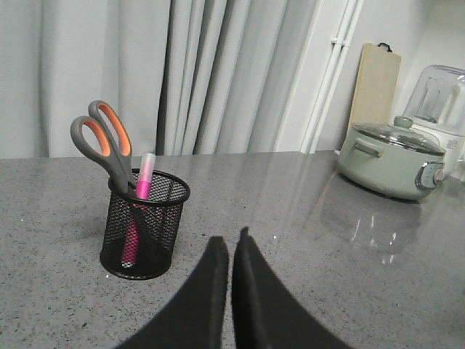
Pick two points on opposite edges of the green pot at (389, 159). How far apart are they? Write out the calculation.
Real span ≈ 20.4 cm
Opposite edges: (380, 192), (409, 119)
Span in the image = sqrt((409 - 380)^2 + (192 - 119)^2) = 79 px
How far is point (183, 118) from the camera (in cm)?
78.8
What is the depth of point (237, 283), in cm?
9.8
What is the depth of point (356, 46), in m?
1.097
